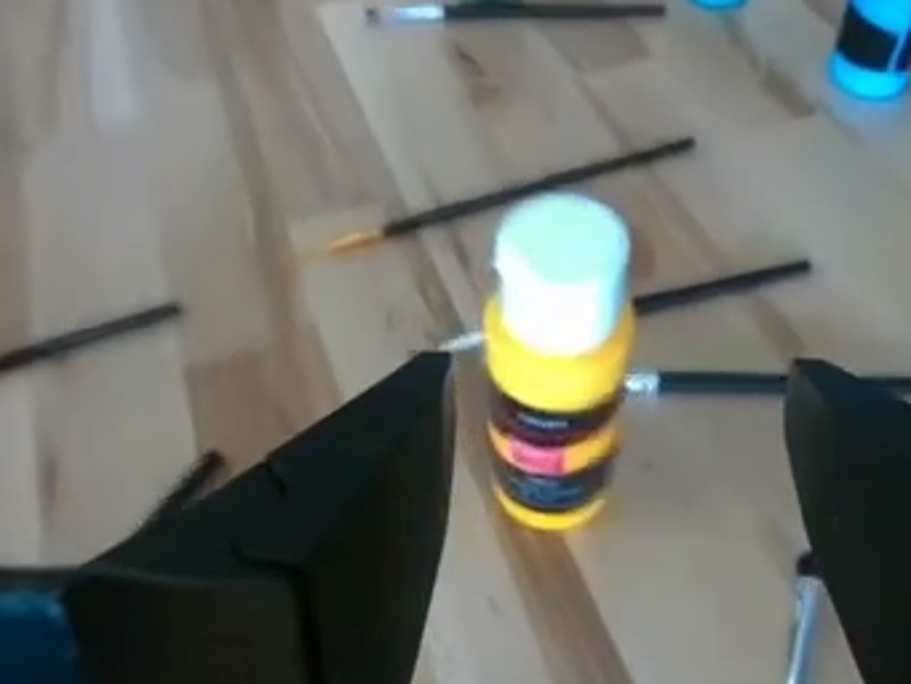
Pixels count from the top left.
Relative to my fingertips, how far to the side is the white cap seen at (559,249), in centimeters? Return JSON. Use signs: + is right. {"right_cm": -0.9}
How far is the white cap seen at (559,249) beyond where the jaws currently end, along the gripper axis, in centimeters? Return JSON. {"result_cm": 6.7}
